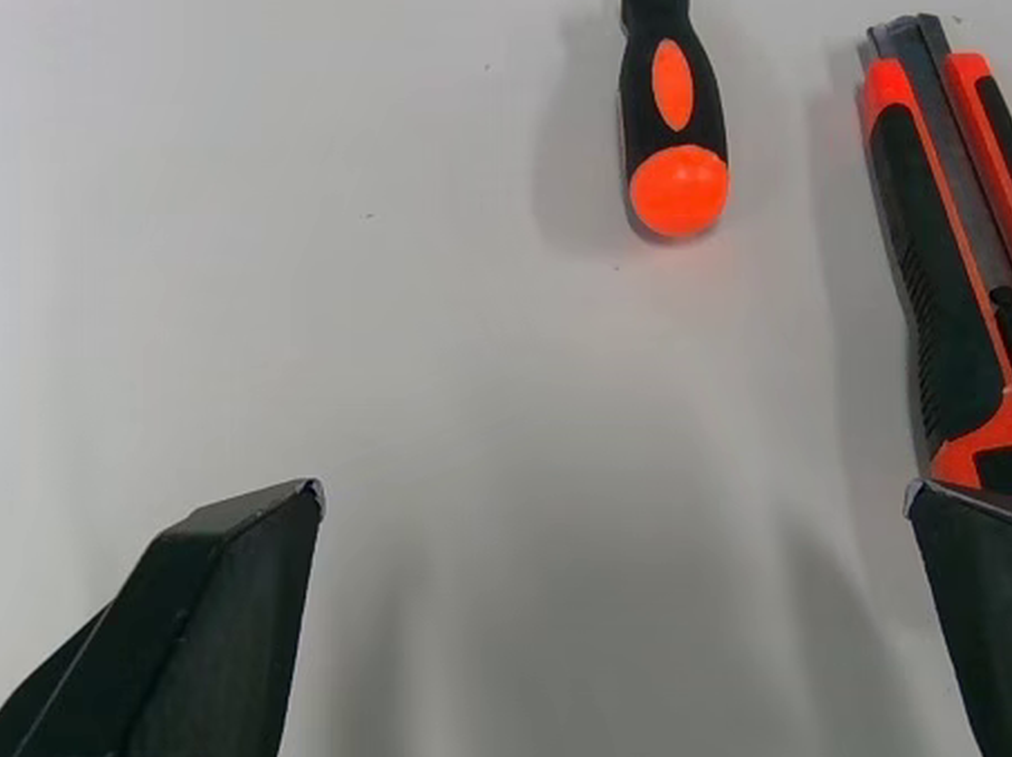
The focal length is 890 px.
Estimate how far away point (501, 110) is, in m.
0.214
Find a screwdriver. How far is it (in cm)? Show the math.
Location: (669, 97)
Edge pixels: (619, 88), (713, 78)
Apparent size = √((713 - 619)² + (88 - 78)²) = 95 px
Actual size ≈ 2.1 cm
Distance = focal length · actual size / apparent size = 890 · 2.1 / 95 = 19.7 cm
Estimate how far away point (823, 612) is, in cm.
15.5
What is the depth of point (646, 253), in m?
0.191
